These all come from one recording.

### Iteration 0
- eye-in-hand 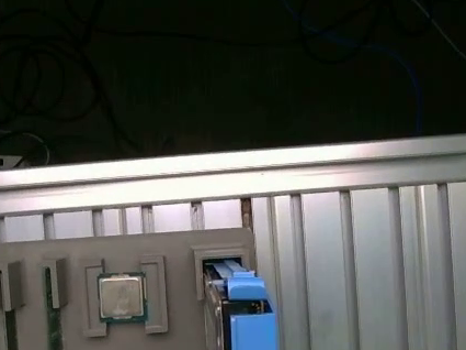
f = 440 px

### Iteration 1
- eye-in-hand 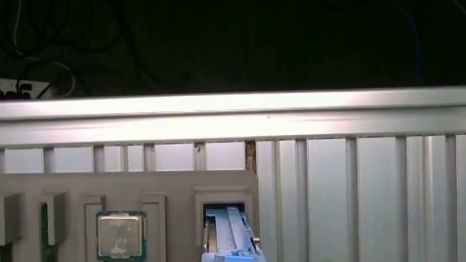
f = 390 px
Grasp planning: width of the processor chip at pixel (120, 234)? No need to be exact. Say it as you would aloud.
Four centimetres
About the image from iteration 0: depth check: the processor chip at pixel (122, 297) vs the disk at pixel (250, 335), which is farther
The processor chip
